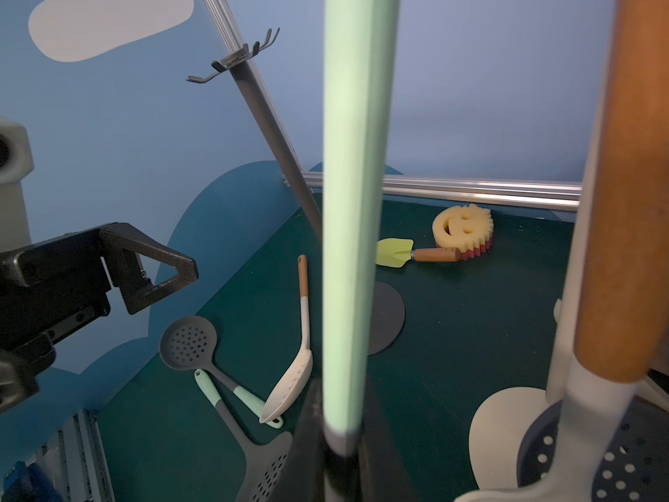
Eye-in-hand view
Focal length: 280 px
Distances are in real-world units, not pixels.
[request] I want to know how far the spot at pixel x=57, y=34 is from the spot at pixel x=327, y=354. Round it. Tell me briefly.
[reply] Roughly 71 cm.
[request] I want the one farther from the camera, the spot at pixel x=4, y=194 or the spot at pixel x=171, y=42. Tell me briefly.
[reply] The spot at pixel x=171, y=42, by depth.
[request] What's the depth of the spot at pixel x=439, y=365 in this frame? Round it. Tell me briefly.
[reply] 41 cm or so.
[request] Is the distance from the camera to the spot at pixel x=327, y=354 greater than the distance to the spot at pixel x=272, y=250? Yes or no?
[reply] no
[request] How far from the camera would you say the spot at pixel x=341, y=472 is? Round it. Answer in a sentence.
[reply] It's about 7 cm away.
[request] How far is the spot at pixel x=57, y=34 from where the picture was taken? Round it. Tell me briefly.
[reply] Close to 45 cm.
